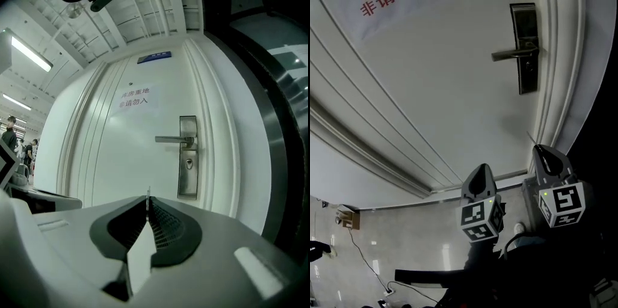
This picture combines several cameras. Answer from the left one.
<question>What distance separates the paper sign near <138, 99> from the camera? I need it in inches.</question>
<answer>18.2 in.</answer>
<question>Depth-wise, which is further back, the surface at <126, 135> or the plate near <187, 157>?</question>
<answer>The surface at <126, 135>.</answer>
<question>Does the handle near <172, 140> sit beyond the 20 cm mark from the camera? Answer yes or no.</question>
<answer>Yes.</answer>
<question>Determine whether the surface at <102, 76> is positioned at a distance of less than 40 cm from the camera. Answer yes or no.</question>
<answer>No.</answer>
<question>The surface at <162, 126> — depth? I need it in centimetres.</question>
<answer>39.4 cm.</answer>
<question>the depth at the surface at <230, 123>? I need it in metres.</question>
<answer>0.265 m.</answer>
